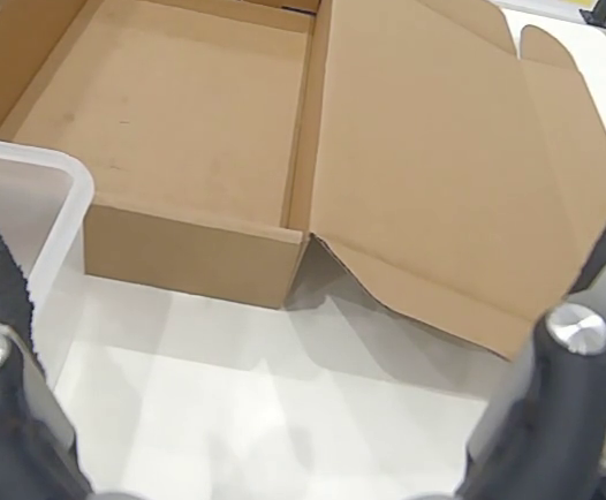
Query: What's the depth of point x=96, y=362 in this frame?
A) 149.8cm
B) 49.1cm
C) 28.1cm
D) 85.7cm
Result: C)
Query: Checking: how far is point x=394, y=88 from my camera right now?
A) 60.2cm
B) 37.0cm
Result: B)
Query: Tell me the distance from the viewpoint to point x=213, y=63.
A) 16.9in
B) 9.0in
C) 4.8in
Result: A)
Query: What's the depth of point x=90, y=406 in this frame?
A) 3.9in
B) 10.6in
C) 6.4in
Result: B)
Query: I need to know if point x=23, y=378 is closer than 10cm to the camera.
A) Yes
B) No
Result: A)
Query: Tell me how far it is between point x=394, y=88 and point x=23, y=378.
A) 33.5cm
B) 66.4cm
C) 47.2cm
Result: A)
